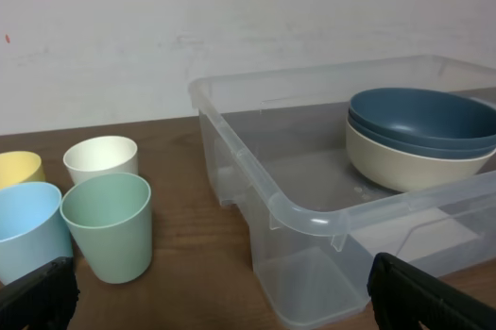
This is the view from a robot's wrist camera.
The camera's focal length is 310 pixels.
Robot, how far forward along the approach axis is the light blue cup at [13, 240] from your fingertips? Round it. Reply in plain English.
Approx. 0.11 metres.
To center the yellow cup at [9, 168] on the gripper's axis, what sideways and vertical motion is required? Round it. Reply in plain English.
The in-plane displacement from the gripper axis to the yellow cup at [9, 168] amounts to 0.23 metres to the left and 0.08 metres down.
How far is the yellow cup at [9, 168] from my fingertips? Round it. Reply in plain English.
0.33 metres.
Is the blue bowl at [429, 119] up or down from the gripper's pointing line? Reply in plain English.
To aim directly at the blue bowl at [429, 119], the end effector must shift, in its own frame, down.
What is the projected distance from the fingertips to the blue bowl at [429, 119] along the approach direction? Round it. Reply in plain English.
The blue bowl at [429, 119]: 0.33 metres.
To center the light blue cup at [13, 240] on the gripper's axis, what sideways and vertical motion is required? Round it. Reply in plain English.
The gripper should go 0.15 metres to the left and 0.08 metres down.
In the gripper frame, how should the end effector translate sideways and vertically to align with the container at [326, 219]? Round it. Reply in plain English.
The sideways and vertical offset from the gripper's axis to the container at [326, 219] is 0.06 metres to the right and 0.03 metres down.
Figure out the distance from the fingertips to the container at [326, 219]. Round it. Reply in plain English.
roughly 0.09 metres
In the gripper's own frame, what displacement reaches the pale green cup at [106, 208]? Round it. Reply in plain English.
In the end effector's own frame, reaching the pale green cup at [106, 208] takes a move of 0.11 metres to the left, 0.11 metres down and 0.19 metres forward.
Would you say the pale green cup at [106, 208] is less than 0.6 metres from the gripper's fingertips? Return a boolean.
True
